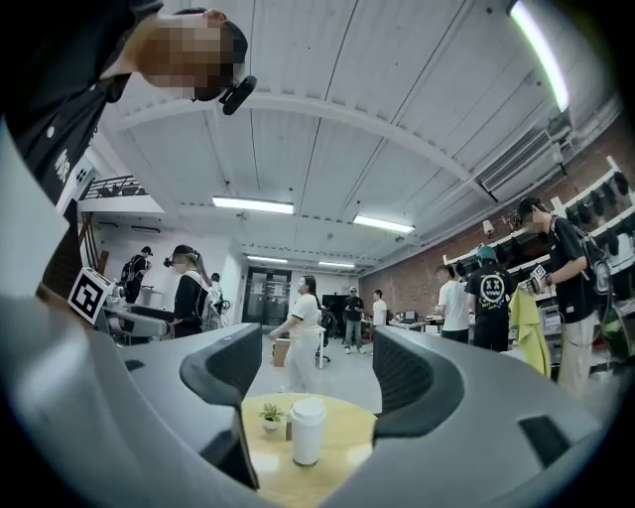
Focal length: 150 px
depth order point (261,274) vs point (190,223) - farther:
point (261,274)
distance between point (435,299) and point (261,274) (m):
5.61
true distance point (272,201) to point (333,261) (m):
3.30
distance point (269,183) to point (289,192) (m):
0.37
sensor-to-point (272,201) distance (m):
2.00
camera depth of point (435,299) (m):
2.88
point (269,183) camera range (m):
2.17
